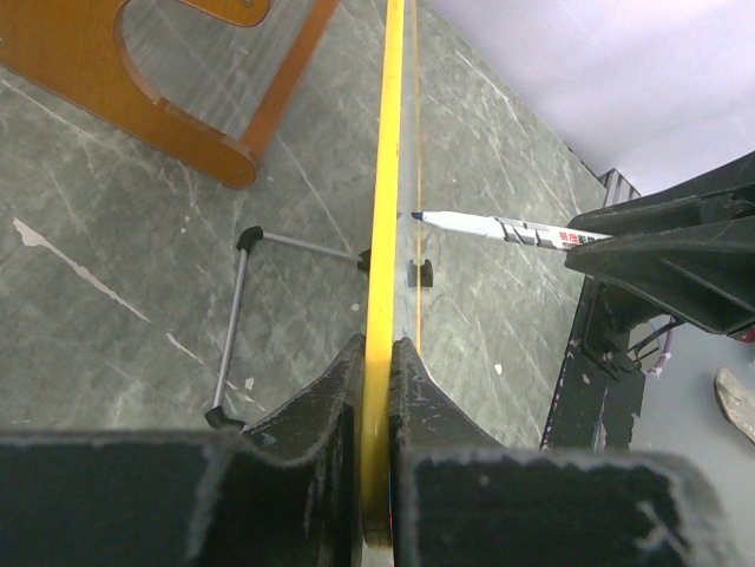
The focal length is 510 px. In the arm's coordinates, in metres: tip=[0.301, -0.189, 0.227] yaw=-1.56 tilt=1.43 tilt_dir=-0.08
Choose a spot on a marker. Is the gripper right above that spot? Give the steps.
Marker: at (500, 229)
Going straight down, the gripper lands at: (200, 464)
Error right in the image ≈ 0.063 m
Error up in the image ≈ 0.073 m
Image right, in the arm's axes = (cos(yaw), sin(yaw)) = (cos(-1.56), sin(-1.56)) = (0.011, -1.000)
Image up, in the arm's axes = (-sin(yaw), cos(yaw)) = (1.000, 0.011)
Move = error right * image right + error up * image up = 0.063 * (0.011, -1.000) + 0.073 * (1.000, 0.011) = (0.074, -0.062) m
Goal = tip + move = (0.301, -0.189) + (0.074, -0.062) = (0.375, -0.251) m
Distance to move = sqrt(0.074^2 + (-0.062)^2) = 0.097 m
Lined up (within 0.02 m)? 0.097 >= 0.02, so no
